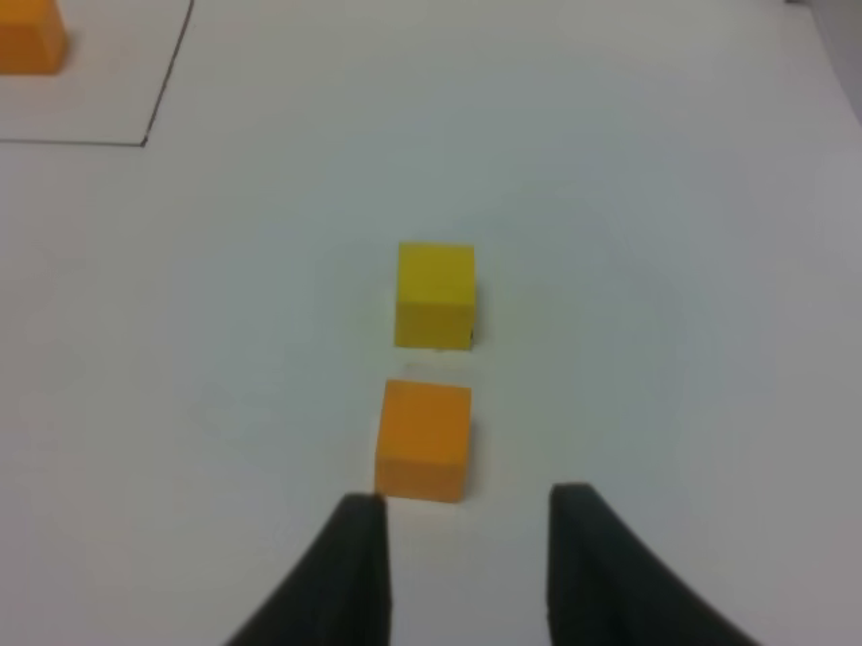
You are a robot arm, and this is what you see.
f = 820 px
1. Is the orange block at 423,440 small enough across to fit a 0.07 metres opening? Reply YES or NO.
YES
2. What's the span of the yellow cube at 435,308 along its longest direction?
That's around 0.056 metres.
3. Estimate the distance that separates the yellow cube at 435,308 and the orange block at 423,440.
About 0.079 metres apart.
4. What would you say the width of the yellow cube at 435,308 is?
I'd put it at 0.039 metres.
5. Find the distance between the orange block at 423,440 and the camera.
Approximately 0.363 metres.
